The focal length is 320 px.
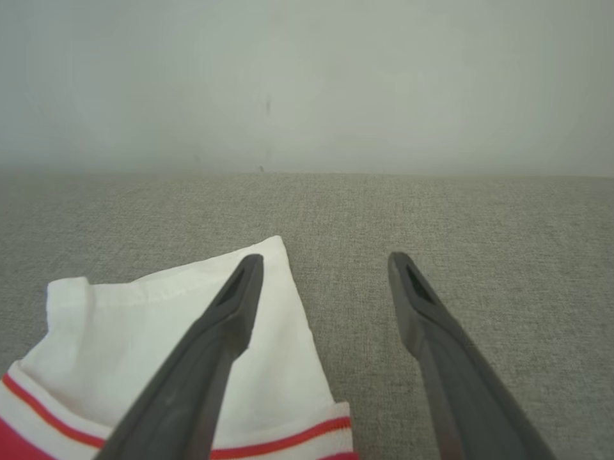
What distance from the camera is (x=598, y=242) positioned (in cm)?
21.5

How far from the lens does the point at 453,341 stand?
0.226 feet

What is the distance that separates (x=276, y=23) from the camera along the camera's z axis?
0.32m

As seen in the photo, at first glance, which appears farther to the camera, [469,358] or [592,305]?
[592,305]

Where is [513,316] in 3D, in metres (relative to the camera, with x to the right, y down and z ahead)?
(0.116, 0.049, 0.165)

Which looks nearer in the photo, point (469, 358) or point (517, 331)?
point (469, 358)

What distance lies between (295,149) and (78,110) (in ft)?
0.90

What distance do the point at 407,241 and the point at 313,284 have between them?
0.07 m

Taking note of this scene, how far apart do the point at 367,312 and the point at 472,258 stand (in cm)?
8.6

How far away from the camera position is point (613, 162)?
1.201 ft

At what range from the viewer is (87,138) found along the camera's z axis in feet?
1.41

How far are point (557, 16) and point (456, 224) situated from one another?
255 mm

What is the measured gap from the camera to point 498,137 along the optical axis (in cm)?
36.6

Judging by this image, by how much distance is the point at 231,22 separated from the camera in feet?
1.05

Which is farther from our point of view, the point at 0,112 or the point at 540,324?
the point at 0,112

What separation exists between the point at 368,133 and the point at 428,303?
337 mm

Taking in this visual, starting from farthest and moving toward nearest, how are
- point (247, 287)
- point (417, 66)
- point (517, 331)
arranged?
point (417, 66) > point (517, 331) > point (247, 287)

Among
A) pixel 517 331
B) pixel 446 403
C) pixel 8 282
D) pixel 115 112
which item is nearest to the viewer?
pixel 446 403

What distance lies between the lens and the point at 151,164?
0.45 meters

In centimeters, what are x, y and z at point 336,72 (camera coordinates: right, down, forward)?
(3.3, -17.3, 34.1)

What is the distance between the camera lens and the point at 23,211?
24.7 cm

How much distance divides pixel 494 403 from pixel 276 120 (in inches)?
14.85

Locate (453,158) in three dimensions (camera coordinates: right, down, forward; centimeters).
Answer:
(19.2, -9.4, 39.3)
